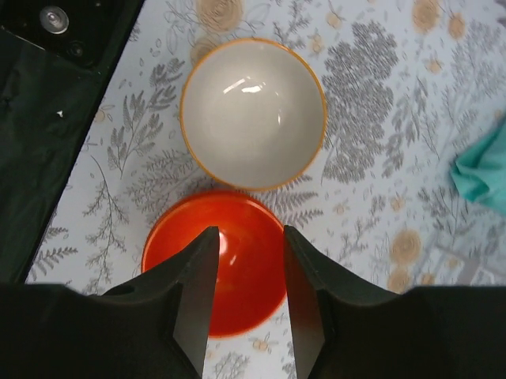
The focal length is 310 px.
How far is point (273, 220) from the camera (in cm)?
22.9
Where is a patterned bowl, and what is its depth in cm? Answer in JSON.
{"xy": [254, 110], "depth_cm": 28.3}
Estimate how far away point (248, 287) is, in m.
0.259
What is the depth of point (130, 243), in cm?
27.8
